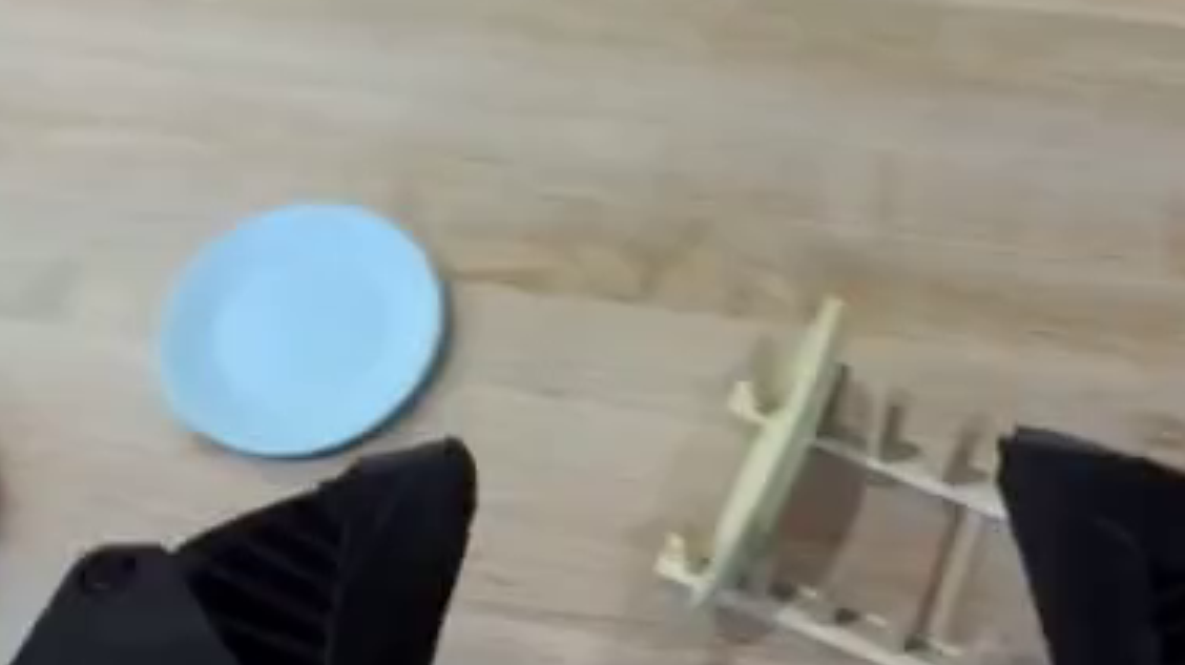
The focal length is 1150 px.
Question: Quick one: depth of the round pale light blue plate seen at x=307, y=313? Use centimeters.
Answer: 47.3 cm

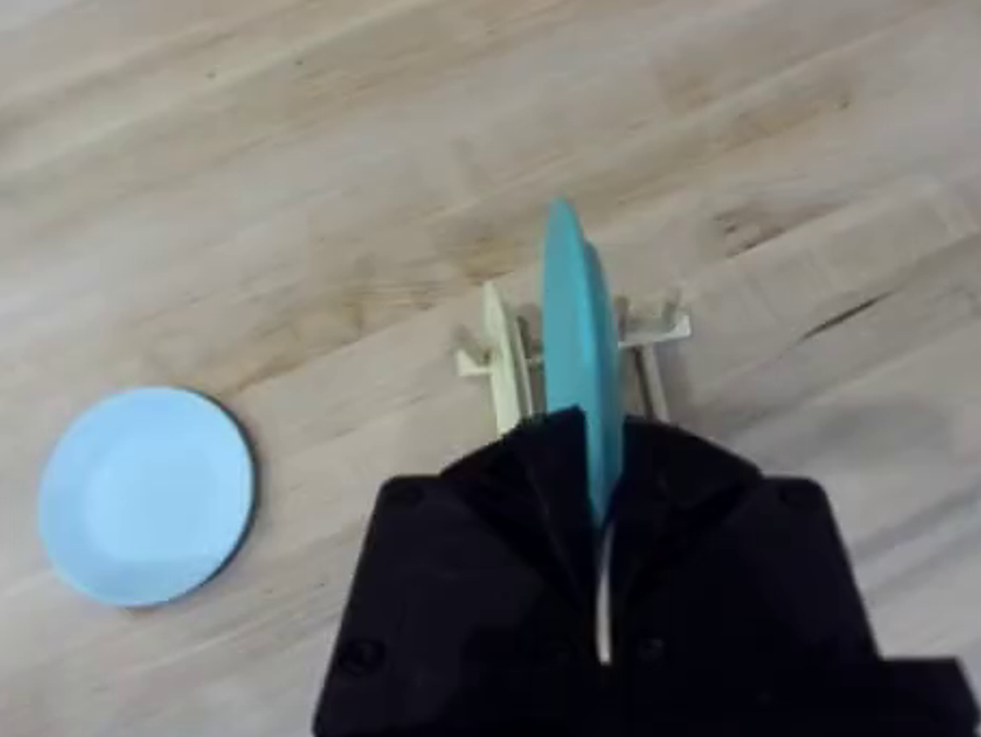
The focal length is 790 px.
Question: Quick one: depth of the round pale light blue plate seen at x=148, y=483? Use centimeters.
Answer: 42.3 cm

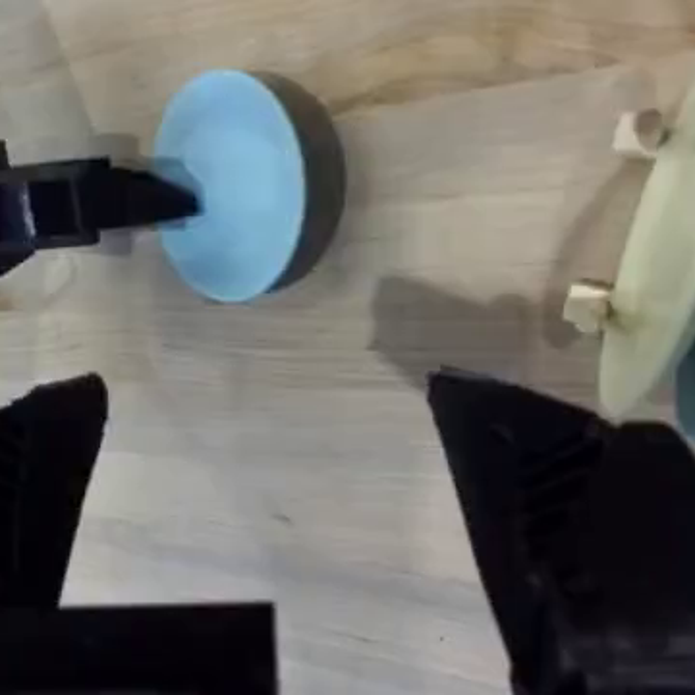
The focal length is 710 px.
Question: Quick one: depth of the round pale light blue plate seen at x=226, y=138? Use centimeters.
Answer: 35.3 cm

